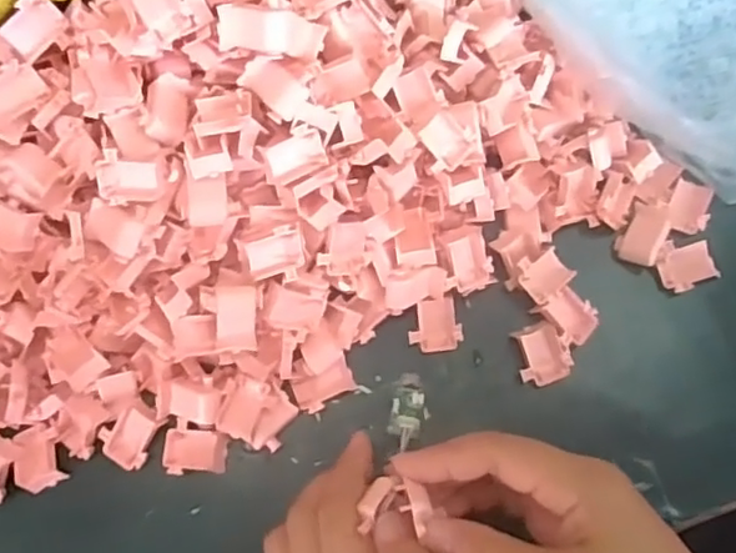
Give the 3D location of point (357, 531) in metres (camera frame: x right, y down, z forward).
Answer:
(-0.005, 0.108, 0.307)

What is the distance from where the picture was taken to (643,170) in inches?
16.29

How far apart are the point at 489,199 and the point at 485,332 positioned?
75 millimetres

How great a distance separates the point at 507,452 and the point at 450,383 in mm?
99

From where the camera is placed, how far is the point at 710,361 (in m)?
0.412

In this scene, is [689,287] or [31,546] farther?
[31,546]

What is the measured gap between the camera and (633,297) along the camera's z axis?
41.4 centimetres

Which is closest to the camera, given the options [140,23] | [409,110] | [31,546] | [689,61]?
[140,23]

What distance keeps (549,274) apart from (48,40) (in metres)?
0.288

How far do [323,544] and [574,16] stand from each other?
0.976 ft

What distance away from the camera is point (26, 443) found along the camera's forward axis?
1.279ft

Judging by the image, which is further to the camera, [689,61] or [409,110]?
[689,61]

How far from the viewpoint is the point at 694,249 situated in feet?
1.329

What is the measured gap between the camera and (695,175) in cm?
41.5

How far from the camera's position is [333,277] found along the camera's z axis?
0.396 meters

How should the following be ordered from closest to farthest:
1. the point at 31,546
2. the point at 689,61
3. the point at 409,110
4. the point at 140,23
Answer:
the point at 140,23 < the point at 409,110 < the point at 689,61 < the point at 31,546

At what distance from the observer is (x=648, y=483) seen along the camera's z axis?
1.260 feet

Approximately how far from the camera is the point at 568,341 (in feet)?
1.293

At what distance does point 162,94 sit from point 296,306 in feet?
0.417

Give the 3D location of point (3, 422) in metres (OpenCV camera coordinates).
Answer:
(-0.191, 0.076, 0.374)

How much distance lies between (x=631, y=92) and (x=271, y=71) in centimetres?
19.2

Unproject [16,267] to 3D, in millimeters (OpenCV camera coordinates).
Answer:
(-182, -5, 369)

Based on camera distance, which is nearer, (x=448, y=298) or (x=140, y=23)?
(x=140, y=23)
